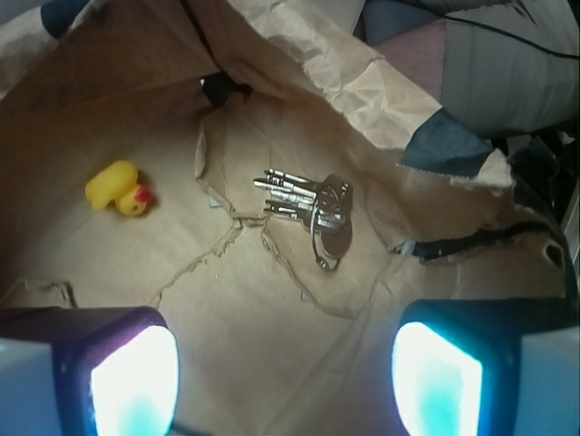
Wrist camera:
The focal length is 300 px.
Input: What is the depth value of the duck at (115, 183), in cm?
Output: Close to 15.6 cm.
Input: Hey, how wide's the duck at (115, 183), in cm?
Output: It's about 2.6 cm across.
